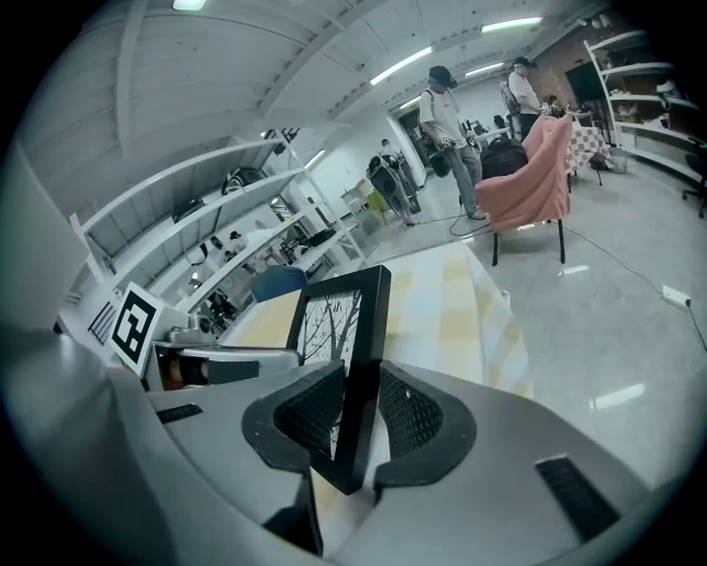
As for the surface at <259, 202> and the surface at <328, 322>, the farther away is the surface at <259, 202>.
The distance from the camera to the surface at <246, 194> is 3.8 feet.
Going straight from the surface at <259, 202> to the surface at <388, 146> covers 11.9 feet.
Between the surface at <388, 146> and the surface at <447, 215>, the object deeper in the scene is the surface at <388, 146>.
Comparing the surface at <239, 294> with the surface at <312, 355>, the nearer to the camera is the surface at <312, 355>.
